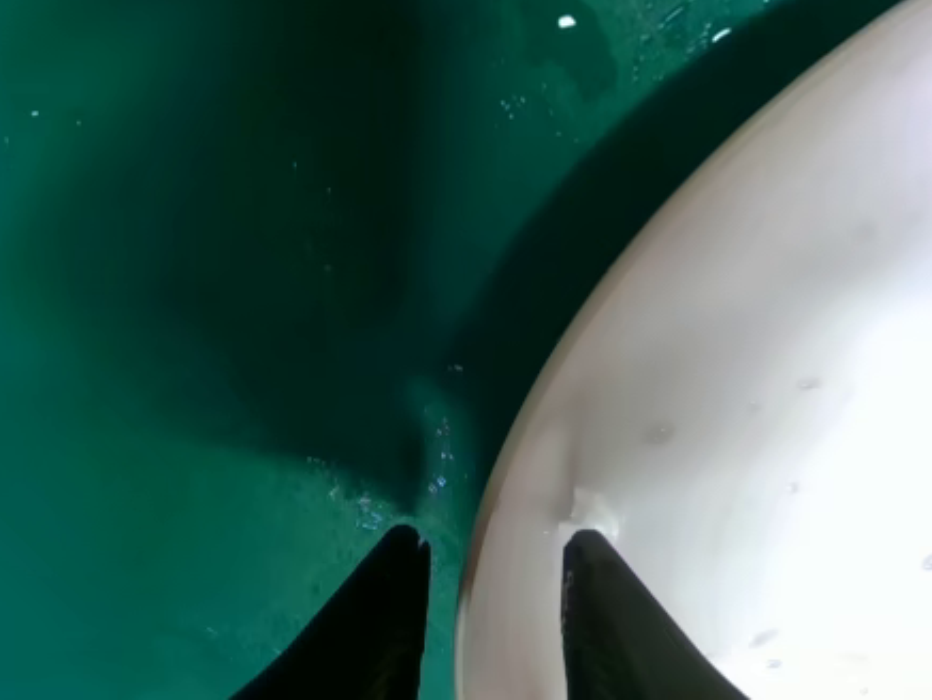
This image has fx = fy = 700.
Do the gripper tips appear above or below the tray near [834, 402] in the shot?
Below.
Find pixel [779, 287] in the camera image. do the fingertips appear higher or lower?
Lower.
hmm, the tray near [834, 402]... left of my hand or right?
Right.
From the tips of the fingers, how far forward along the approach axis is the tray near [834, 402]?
About 1.5 cm.
